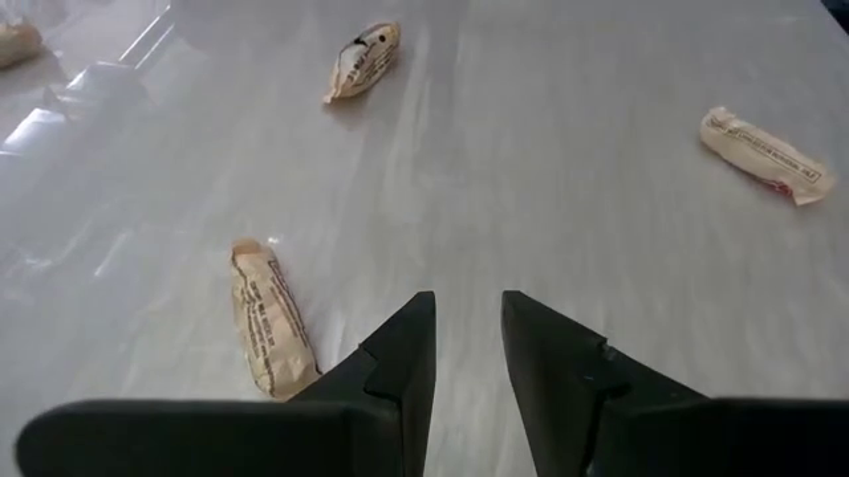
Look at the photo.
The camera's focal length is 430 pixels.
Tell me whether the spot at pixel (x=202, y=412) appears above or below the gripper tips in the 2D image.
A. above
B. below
B.
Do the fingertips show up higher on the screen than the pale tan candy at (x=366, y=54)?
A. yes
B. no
B.
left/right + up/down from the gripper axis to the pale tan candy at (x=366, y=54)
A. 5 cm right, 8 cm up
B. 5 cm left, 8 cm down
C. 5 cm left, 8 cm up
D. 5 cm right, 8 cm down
C.
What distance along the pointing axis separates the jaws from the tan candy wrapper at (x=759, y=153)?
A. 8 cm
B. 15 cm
B.
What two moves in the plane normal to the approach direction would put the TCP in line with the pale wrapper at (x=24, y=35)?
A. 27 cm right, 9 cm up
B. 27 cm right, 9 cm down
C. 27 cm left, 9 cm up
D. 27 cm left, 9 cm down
C.
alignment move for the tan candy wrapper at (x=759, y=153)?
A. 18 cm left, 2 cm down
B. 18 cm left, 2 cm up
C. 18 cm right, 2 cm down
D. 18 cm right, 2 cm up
D.
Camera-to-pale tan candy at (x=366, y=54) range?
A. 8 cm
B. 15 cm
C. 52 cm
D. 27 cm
D.
